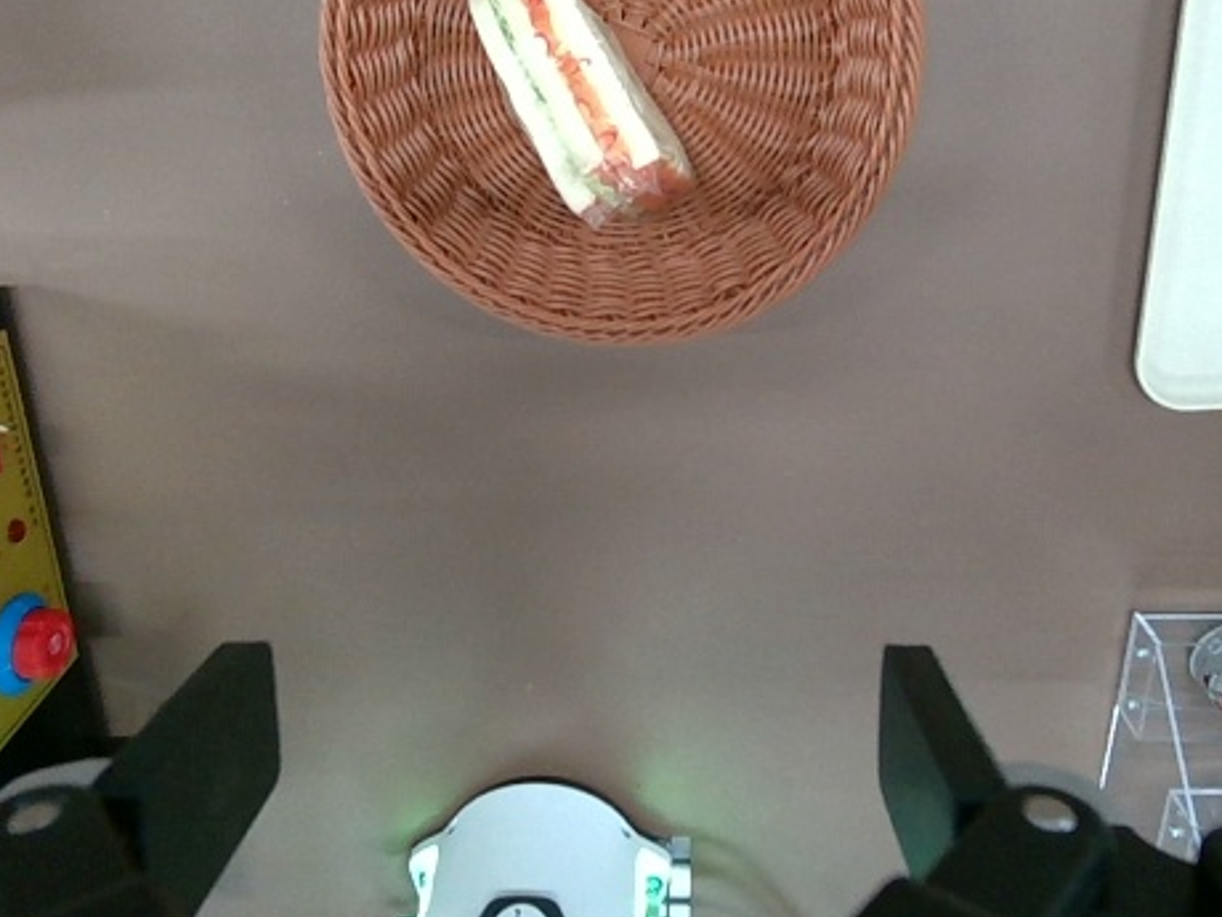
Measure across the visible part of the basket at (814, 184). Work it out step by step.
True span ~ 28.9 cm
Opposite edges: (320, 33), (920, 33)
Span in the image = 920 - 320 = 600 px
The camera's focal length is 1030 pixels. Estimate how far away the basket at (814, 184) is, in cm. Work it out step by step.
Depth = focal length * true span / span in the image = 1030 * 28.9 / 600 = 49.6 cm
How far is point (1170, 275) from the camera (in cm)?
59.0
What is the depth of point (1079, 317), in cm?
60.0
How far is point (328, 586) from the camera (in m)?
0.668
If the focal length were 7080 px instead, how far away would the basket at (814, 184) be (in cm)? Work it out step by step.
Depth = focal length * true span / span in the image = 7080 * 28.9 / 600 = 341.0 cm
